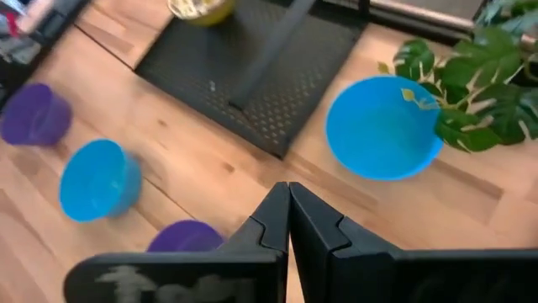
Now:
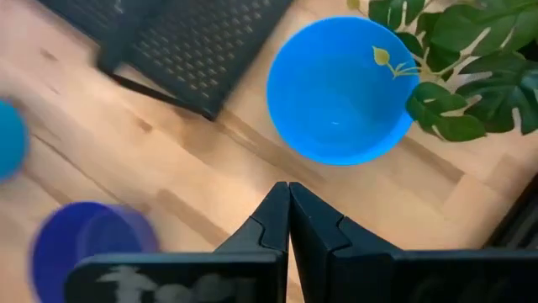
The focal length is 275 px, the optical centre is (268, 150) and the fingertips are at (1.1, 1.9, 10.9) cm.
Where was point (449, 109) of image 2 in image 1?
[466, 124]
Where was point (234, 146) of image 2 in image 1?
[299, 179]
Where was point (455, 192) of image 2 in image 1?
[498, 207]
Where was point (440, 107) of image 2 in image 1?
[459, 124]
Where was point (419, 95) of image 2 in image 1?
[442, 119]
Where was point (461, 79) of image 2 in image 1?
[474, 107]
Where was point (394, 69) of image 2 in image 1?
[419, 102]
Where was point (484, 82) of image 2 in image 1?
[492, 106]
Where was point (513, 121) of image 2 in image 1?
[522, 132]
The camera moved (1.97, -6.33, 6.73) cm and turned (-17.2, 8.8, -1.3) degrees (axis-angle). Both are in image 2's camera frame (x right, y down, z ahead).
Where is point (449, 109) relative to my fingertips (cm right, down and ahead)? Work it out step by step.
Match in image 1: (466, 124)
Lens distortion: small
With the camera's turn undone = (466, 124) rotated by (17.2, -8.8, 1.3) degrees = (420, 46)
Parallax in y = 46 - 109 = -63 px
Pixels from centre = 46 - 150 = -104 px
Depth = (focal length * move down - pixels from centre * move ahead) / parallax = (275 * (-6.33) - (-104) * 6.73) / (-63) = (-1740.75 - (-699.92)) / (-63) = -1040.83 / (-63) = 16.5 cm
Right of the camera: about 11.0 cm
Down from the camera: about -2.4 cm
Offset = (right, down, depth) - fingertips = (11.0, -2.4, 16.5) - (1.1, 1.9, 10.9) = (9.9, -4.3, 5.6) cm
Between the fingers? no
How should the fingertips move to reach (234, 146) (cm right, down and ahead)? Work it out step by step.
Match in image 1: (299, 179)
Lens distortion: small
With the camera's turn undone = (299, 179) rotated by (17.2, -8.8, 1.3) degrees = (257, 96)
Parallax in y = 96 - 146 = -50 px
Pixels from centre = 96 - 150 = -54 px
Depth = (focal length * move down - pixels from centre * move ahead) / parallax = (275 * (-6.33) - (-54) * 6.73) / (-50) = (-1740.75 - (-363.42)) / (-50) = -1377.33 / (-50) = 27.5 cm
Right of the camera = (x - centre x) * depth / focal length = (234 - 268) * 27.5 / 275 = -3.4 cm
Down from the camera = (y - centre y) * depth / focal length = (146 - 150) * 27.5 / 275 = -0.4 cm
Offset = (right, down, depth) - fingertips = (-3.4, -0.4, 27.5) - (1.1, 1.9, 10.9) = (-4.5, -2.3, 16.6) cm
Between the fingers? no
